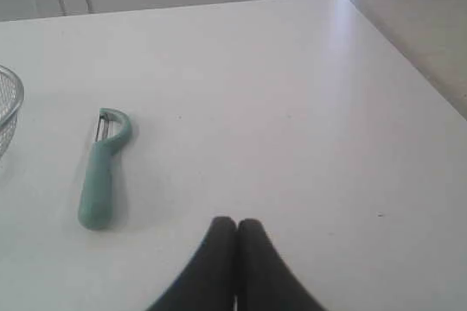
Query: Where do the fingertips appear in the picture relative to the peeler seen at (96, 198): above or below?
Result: The fingertips appear below the peeler seen at (96, 198) in the picture.
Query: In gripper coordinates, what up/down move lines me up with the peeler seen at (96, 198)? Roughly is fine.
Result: It's 3in down in the gripper's frame.
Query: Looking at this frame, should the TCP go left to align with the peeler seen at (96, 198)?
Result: Yes.
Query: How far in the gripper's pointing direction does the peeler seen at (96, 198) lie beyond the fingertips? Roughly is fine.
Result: Still 8in.
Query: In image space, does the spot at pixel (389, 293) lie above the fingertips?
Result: No.
